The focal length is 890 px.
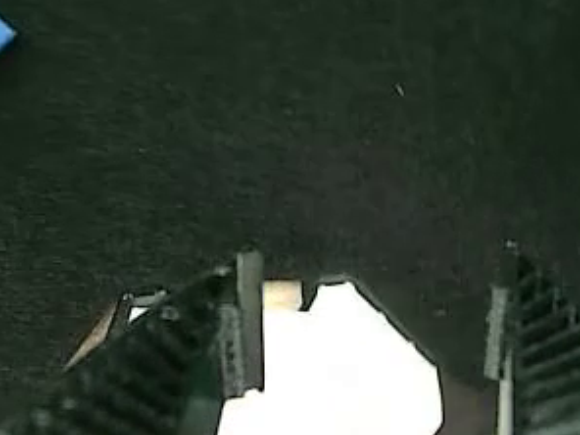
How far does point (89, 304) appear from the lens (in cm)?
30.0

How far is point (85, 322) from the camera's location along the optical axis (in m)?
0.303

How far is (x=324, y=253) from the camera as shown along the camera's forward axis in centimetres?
29.0

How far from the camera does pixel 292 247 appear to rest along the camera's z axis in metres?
0.289

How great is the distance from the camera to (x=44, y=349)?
31.0 centimetres

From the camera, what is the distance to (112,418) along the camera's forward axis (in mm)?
100
